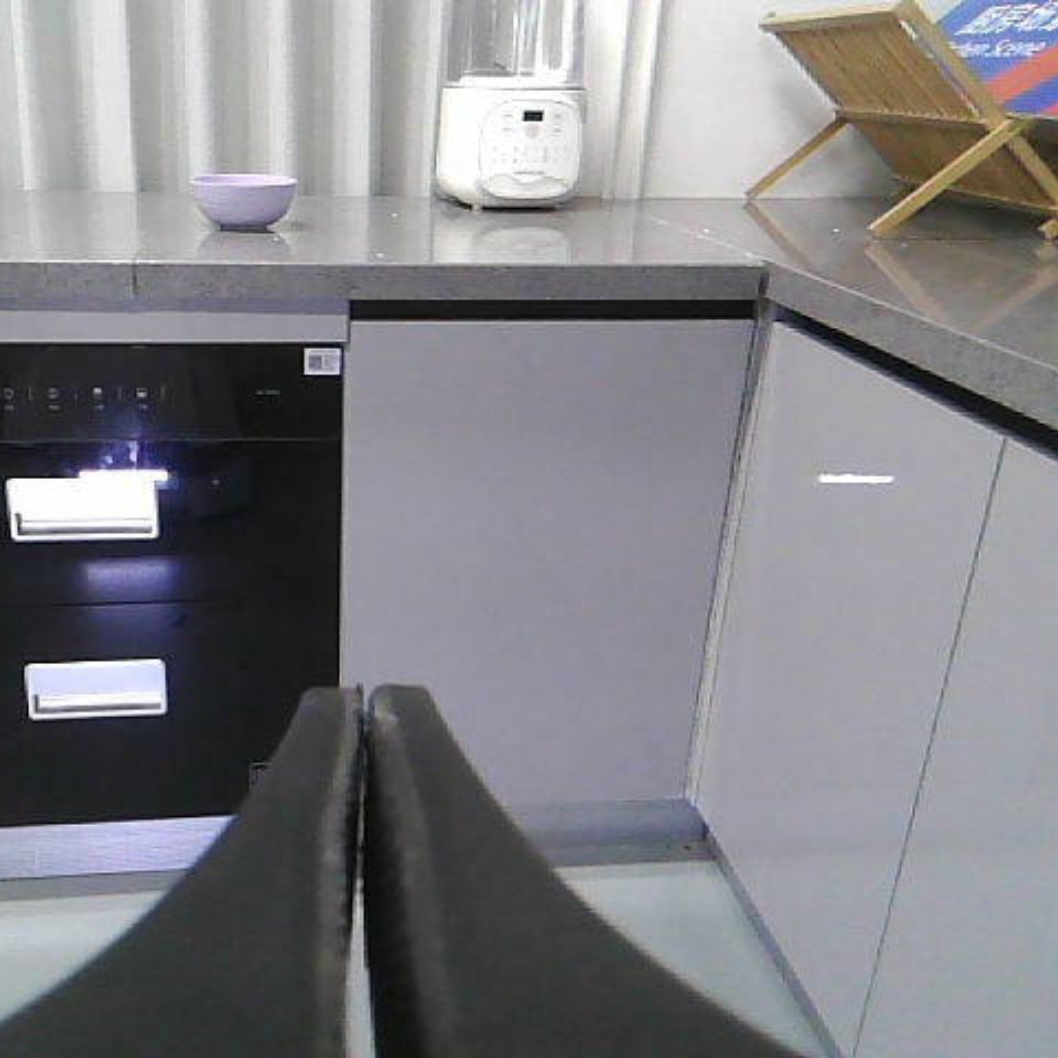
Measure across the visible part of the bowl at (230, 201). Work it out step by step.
Physical size ~ 11.6 cm
Edge pixels: (195, 201), (289, 201)
Size in the image = 289 - 195 = 94 px
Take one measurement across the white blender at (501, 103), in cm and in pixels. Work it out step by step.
Physical size ~ 19.9 cm
Edge pixels: (441, 103), (585, 103)
Size in the image = 585 - 441 = 144 px
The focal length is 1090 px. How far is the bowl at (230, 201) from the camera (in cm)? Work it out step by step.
Distance = focal length * physical size / size in the image = 1090 * 11.6 / 94 = 134.5 cm
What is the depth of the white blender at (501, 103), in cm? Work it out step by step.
Distance = focal length * physical size / size in the image = 1090 * 19.9 / 144 = 150.6 cm
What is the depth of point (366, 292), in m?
1.17
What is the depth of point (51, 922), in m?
1.40
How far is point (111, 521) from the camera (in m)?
1.23
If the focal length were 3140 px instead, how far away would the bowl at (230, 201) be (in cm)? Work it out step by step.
Distance = focal length * physical size / size in the image = 3140 * 11.6 / 94 = 387.5 cm
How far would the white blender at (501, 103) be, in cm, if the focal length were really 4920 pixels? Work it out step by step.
Distance = focal length * physical size / size in the image = 4920 * 19.9 / 144 = 679.9 cm
